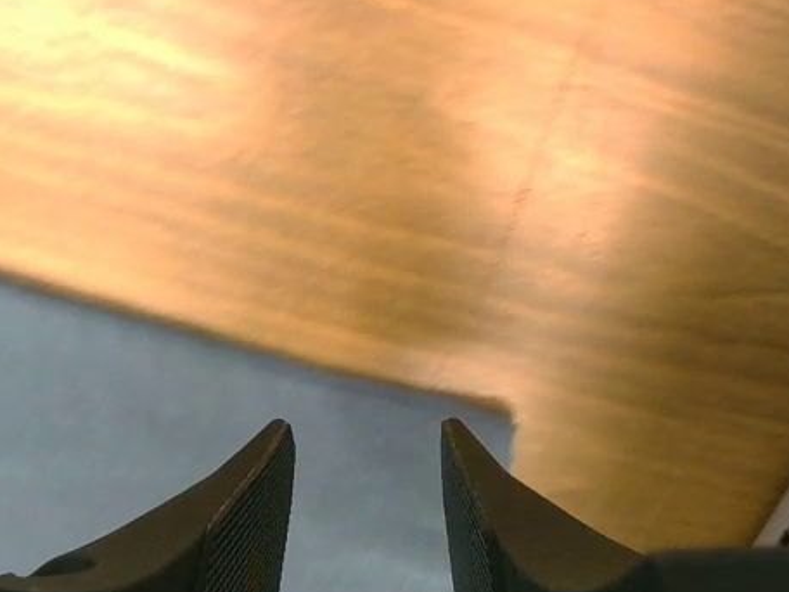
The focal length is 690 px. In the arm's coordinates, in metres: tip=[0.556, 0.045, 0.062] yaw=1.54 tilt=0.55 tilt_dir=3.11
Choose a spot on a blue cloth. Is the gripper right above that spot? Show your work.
Blue cloth: pixel (11, 419)
Spot straight below the gripper: (371, 371)
Error right in the picture ≈ -0.104 m
Error up in the picture ≈ -0.015 m
Picture right, in the arm's axes = (cos(yaw), sin(yaw)) = (cos(1.54), sin(1.54)) = (0.031, 1.000)
Picture up, in the arm's axes = (-sin(yaw), cos(yaw)) = (-1.000, 0.031)
Move = error right × picture right + error up × picture up = -0.104 × (0.031, 1.000) + (-0.015) × (-1.000, 0.031) = (0.012, -0.104) m
Goal = tip + move = (0.556, 0.045) + (0.012, -0.104) = (0.568, -0.059) m
Length of the move = √(0.012² + (-0.104)²) = 0.105 m
Lined up (within 0.02 m)? 0.105 ≥ 0.02, so no
